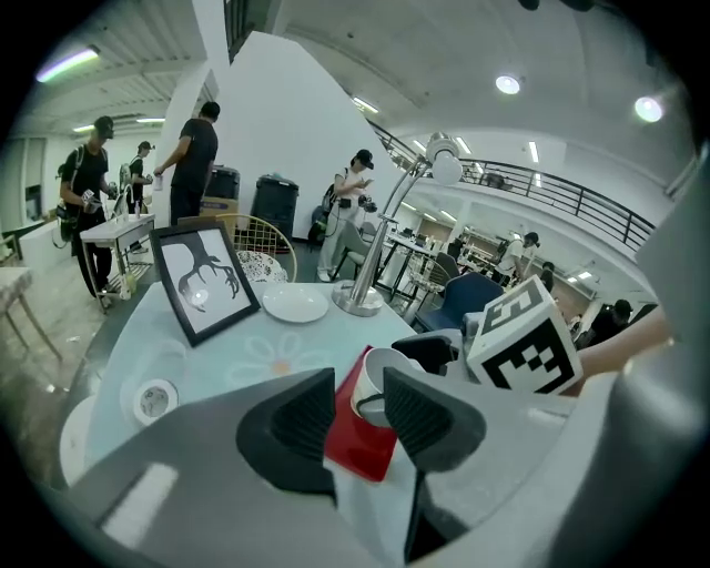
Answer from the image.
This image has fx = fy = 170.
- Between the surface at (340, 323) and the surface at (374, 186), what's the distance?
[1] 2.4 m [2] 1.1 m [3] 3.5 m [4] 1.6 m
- 3
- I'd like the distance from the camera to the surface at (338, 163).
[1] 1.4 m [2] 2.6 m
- 2
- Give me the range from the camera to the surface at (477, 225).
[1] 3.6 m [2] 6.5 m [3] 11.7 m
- 1
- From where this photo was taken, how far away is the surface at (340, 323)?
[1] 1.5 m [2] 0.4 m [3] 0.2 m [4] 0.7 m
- 2
